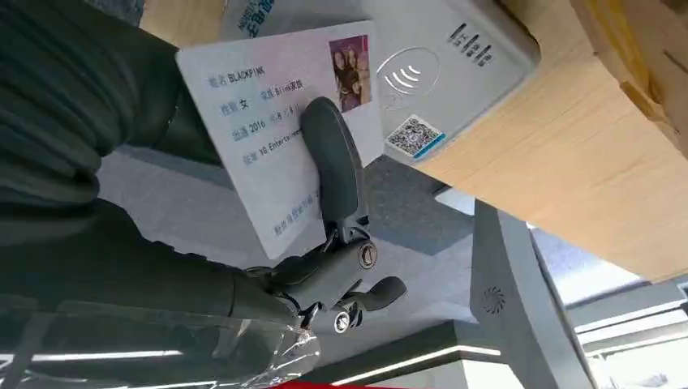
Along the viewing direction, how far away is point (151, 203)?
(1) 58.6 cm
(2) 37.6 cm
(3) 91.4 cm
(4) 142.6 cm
4
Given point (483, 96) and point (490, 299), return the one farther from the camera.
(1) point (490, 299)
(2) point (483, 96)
1
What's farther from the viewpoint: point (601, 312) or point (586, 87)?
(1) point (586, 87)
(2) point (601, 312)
2
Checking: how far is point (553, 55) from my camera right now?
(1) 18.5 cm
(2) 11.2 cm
1
